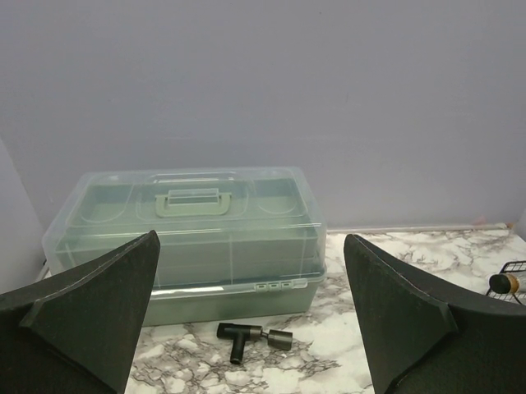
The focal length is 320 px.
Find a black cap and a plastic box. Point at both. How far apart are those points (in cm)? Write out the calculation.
Black cap: pixel (499, 282), depth ≈ 45.8 cm
Plastic box: pixel (242, 231), depth ≈ 46.4 cm
Gap across the image ≈ 37.7 cm
Depth gap = 46.4 - 45.8 = 0.6 cm
Distance = √(gap across the image² + depth gap²) = √(37.7² + 0.6²) = 37.7 cm
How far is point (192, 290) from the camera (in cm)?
48.8
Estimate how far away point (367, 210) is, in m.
0.784
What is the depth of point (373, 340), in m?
0.111
